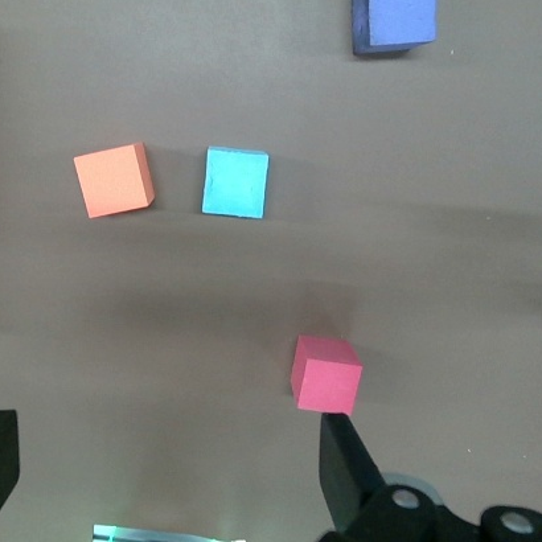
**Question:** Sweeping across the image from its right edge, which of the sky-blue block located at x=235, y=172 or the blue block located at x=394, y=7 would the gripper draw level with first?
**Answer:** the blue block

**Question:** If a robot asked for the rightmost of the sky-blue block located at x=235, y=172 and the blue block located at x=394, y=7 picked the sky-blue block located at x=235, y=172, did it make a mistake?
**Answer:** yes

